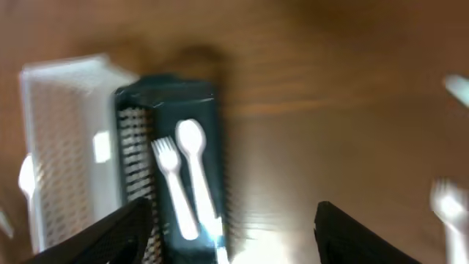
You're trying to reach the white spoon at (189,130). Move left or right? Left
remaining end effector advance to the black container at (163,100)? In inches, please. Approximately 10.3 in
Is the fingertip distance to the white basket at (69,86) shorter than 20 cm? No
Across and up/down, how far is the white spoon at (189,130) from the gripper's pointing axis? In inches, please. 2.6 in left / 2.9 in down
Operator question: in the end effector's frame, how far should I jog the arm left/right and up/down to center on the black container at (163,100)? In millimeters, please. 102 mm left / 32 mm down
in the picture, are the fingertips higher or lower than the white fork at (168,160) Lower
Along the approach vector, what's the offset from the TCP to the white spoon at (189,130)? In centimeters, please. Approximately 24.8 cm
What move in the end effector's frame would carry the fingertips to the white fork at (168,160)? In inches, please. 3.8 in left / 4.7 in down / 9.2 in forward
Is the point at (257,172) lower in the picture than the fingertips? No
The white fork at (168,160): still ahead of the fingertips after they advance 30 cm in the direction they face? No
